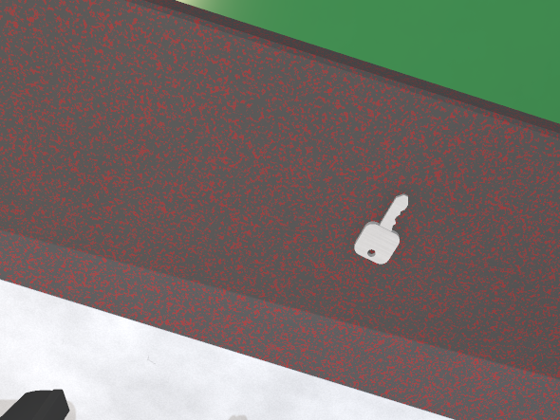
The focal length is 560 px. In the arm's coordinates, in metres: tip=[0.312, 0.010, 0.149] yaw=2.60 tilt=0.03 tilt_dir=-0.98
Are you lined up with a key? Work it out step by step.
Key: at (382, 234)
Spot straight below the gripper: (348, 149)
Gap right in the picture ≈ 0.014 m
Gap up in the picture ≈ -0.041 m
Picture right, in the arm's axes = (cos(yaw), sin(yaw)) = (cos(2.60), sin(2.60)) = (-0.857, 0.516)
Picture up, in the arm's axes = (-sin(yaw), cos(yaw)) = (-0.516, -0.857)
Move = gap right × picture right + gap up × picture up = 0.014 × (-0.857, 0.516) + (-0.041) × (-0.516, -0.857) = (0.009, 0.042) m
Target = tip + move = (0.312, 0.010) + (0.009, 0.042) = (0.321, 0.052) m
Length of the move = √(0.009² + 0.042²) = 0.043 m
Lined up (within 0.02 m)? 0.043 ≥ 0.02, so no
